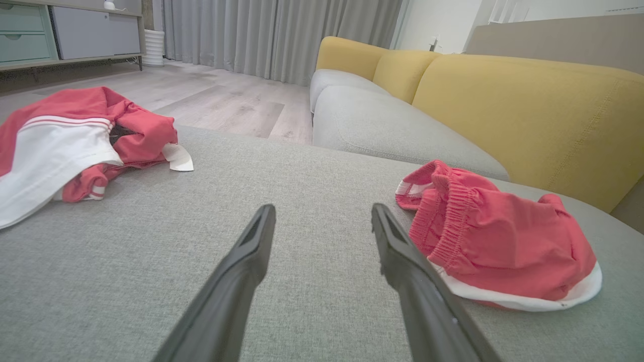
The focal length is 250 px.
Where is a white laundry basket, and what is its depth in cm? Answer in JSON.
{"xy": [153, 58], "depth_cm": 260.8}
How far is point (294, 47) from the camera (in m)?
3.31
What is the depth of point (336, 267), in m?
0.21
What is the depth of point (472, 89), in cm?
104.1
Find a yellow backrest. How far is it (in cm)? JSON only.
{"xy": [551, 113], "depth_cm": 67.8}
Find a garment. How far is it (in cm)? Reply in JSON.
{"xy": [501, 242], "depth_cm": 19.0}
